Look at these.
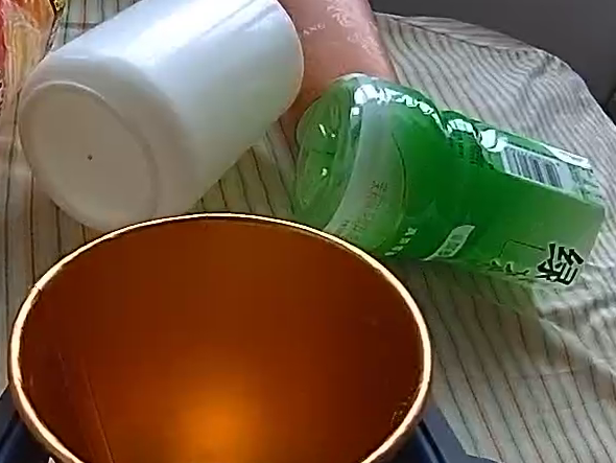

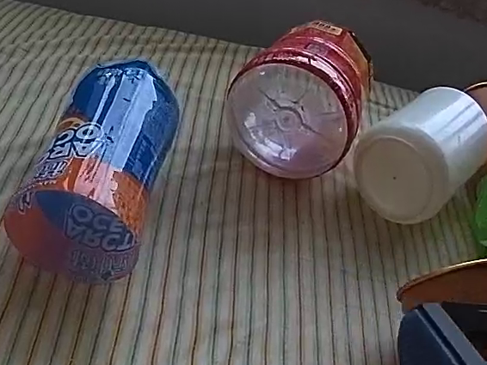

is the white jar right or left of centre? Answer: right
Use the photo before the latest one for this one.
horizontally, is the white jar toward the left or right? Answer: left
